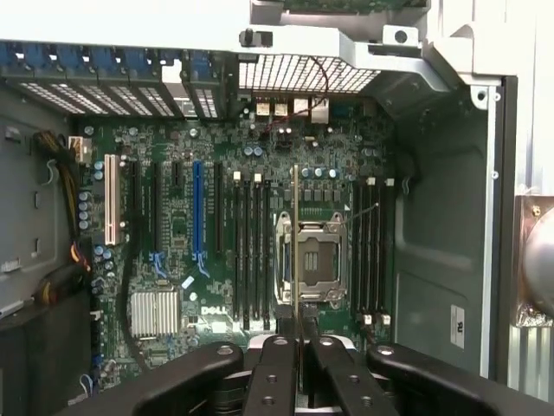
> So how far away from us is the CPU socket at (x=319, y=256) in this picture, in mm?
358 mm.
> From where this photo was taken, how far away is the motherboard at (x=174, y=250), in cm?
34.5 cm.
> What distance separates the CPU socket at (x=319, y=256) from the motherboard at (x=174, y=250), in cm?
14.9 cm.
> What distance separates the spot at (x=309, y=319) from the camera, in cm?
14.0 cm.
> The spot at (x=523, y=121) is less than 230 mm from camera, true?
No.
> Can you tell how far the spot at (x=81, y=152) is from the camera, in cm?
30.9 cm.
